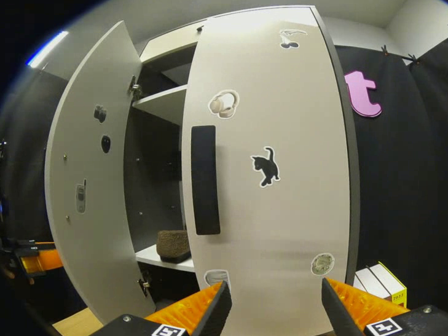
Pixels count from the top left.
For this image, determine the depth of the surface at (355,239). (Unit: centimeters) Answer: 20.2 centimeters
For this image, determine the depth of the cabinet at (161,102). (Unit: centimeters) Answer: 51.6 centimeters
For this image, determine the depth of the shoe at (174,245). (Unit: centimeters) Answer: 40.1 centimeters
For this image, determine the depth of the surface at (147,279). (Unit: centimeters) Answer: 45.0 centimeters
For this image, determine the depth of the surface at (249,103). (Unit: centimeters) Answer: 25.2 centimeters
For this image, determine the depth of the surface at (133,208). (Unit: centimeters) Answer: 49.6 centimeters
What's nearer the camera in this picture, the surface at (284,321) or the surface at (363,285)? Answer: the surface at (284,321)
